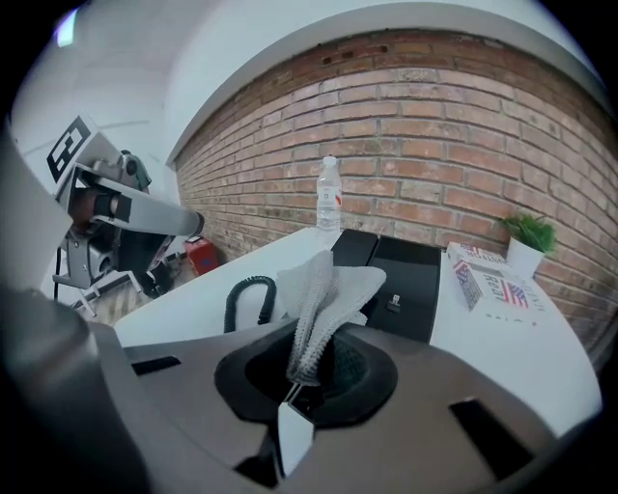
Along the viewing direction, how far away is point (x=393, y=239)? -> Roughly 15.7 cm.
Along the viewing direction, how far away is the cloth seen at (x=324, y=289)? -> Roughly 10.5 cm.
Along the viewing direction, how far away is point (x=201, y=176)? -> Roughly 100.3 cm.
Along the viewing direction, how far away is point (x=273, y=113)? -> Roughly 47.6 cm.
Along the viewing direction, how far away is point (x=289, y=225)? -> Roughly 63.2 cm.
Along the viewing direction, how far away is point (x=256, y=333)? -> Roughly 7.9 cm.
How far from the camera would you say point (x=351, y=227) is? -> I'd estimate 47.8 cm.
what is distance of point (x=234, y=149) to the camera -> That's 67.2 cm.
